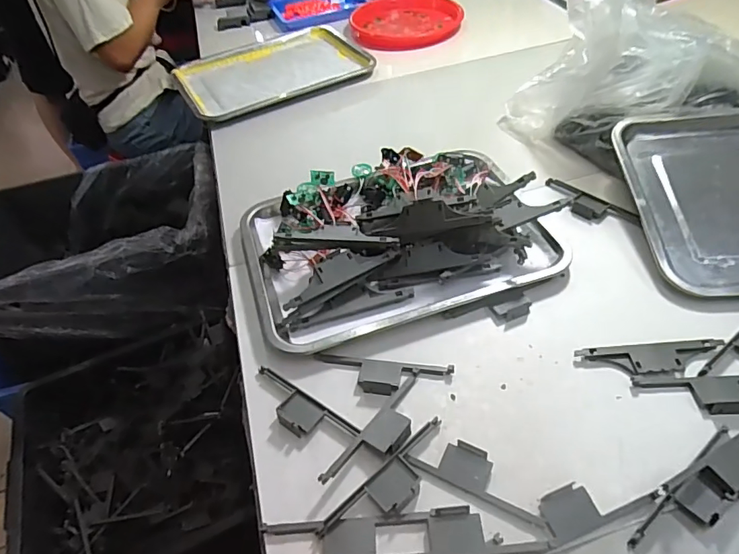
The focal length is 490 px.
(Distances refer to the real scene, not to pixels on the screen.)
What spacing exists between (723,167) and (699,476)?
0.425 metres

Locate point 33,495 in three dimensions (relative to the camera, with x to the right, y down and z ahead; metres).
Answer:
(-0.528, 0.345, 0.772)

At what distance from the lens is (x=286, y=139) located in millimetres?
818

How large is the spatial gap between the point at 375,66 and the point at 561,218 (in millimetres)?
533

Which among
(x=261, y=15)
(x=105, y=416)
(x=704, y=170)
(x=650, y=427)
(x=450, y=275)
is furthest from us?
(x=261, y=15)

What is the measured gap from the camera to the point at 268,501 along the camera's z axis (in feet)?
1.345

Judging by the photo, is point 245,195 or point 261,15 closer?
point 245,195

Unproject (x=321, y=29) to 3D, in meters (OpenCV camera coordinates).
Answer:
(-0.110, -0.559, 1.111)

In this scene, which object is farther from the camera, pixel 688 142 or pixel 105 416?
pixel 105 416

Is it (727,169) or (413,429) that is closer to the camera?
(413,429)

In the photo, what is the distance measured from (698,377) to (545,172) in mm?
339

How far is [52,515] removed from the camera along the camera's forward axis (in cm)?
78.0

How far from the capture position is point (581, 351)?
478mm

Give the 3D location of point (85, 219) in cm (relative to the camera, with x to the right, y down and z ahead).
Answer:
(-76.6, -15.5, 132.2)

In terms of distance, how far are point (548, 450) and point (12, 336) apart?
1.066 m

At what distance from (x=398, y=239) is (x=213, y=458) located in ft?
1.764

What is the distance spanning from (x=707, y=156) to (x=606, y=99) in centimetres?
14.7

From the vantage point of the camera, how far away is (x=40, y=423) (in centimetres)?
88.8

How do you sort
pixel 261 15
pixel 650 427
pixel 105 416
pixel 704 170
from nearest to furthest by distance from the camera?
pixel 650 427, pixel 704 170, pixel 105 416, pixel 261 15

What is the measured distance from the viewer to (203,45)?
1151 millimetres

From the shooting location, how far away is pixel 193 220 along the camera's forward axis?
1.021 m

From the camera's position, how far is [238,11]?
124.8cm

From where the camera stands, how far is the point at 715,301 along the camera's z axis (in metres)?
0.510
